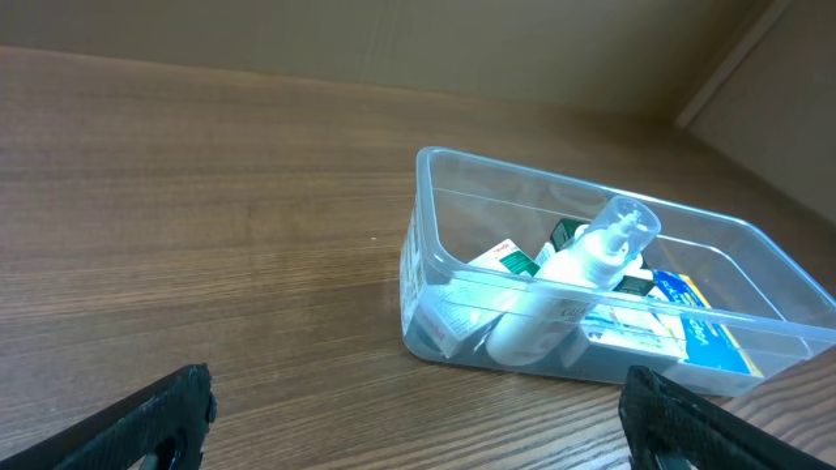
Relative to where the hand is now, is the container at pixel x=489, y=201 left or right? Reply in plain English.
I'm going with right.
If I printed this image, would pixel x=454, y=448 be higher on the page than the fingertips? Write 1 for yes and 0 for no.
0.
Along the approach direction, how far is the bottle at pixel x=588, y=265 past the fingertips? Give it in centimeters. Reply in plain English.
15.5 centimetres more.
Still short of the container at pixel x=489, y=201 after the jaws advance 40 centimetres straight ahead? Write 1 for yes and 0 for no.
0
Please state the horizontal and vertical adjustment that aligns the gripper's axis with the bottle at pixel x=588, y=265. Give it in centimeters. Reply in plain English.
It's 10.4 centimetres right and 5.8 centimetres down in the gripper's frame.
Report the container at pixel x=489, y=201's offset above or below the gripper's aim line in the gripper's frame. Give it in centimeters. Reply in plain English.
Move 5.5 centimetres down.
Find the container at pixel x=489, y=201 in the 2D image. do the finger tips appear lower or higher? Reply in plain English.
In the 2D image, the finger tips appear lower than the container at pixel x=489, y=201.
